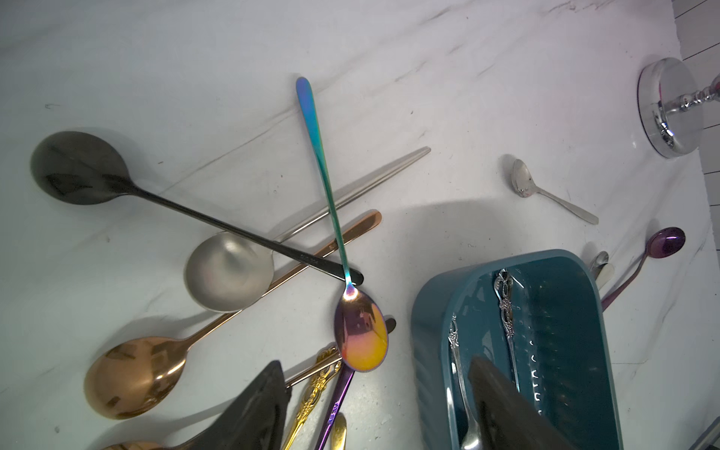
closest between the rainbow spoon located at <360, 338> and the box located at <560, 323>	the rainbow spoon
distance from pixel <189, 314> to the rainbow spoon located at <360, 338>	11.2 centimetres
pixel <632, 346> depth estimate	34.3 centimetres
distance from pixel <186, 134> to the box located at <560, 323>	33.8 centimetres
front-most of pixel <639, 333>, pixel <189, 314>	pixel <189, 314>
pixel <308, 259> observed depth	18.5 centimetres
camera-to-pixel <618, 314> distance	33.6 centimetres
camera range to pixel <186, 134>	16.9 centimetres
